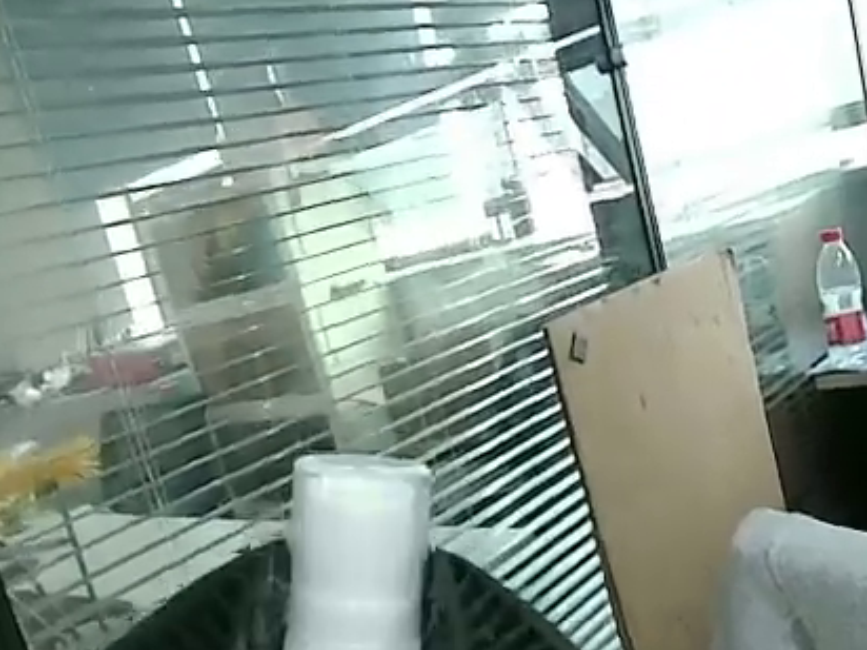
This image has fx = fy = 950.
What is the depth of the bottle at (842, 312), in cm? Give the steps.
True size ≈ 21.0 cm
Opposite edges: (832, 230), (850, 366)
Size in pixels = √((850 - 832)² + (366 - 230)²) = 137 px
Depth = focal length × true size / size in pixels = 950 × 21.0 / 137 = 145.6 cm
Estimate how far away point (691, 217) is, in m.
1.276
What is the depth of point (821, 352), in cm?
152.2
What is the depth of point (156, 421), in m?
0.737
